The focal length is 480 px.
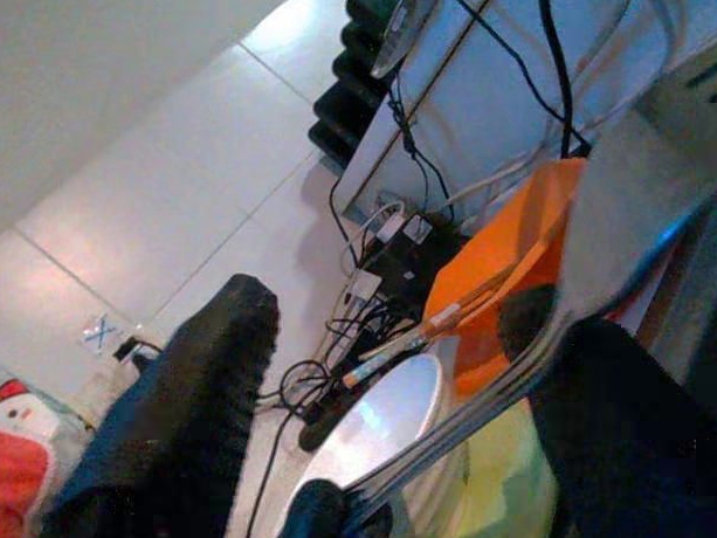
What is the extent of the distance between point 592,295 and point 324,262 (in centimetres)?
81.8

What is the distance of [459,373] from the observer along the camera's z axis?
41.3 cm

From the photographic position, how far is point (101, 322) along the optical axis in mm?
774

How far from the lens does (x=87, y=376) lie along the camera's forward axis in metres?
0.754

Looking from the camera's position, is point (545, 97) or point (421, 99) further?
point (421, 99)

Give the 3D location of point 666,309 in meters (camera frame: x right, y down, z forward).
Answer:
(0.168, 0.022, 0.253)

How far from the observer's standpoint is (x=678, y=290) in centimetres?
25.4

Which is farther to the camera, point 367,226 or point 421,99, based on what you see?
point 367,226

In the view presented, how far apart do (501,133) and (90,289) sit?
27.20 inches

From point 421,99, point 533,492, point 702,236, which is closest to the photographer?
point 533,492

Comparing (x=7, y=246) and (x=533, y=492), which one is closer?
(x=533, y=492)

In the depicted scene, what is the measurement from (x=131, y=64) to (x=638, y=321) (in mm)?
952

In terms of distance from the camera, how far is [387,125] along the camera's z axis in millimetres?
620

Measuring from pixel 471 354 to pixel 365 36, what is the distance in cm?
45.1

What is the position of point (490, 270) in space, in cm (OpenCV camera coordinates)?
(12.7, 0.1, 44.8)

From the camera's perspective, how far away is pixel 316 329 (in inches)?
33.64

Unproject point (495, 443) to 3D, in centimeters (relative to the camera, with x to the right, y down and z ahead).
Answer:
(8.2, 10.5, 28.0)

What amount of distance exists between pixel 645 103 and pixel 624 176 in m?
0.011

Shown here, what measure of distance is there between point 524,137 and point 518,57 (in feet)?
0.319

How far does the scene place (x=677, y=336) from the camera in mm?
234

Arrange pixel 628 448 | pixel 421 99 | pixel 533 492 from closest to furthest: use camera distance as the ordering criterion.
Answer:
pixel 628 448
pixel 533 492
pixel 421 99

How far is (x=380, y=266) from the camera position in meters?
0.735

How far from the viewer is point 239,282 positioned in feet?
0.314
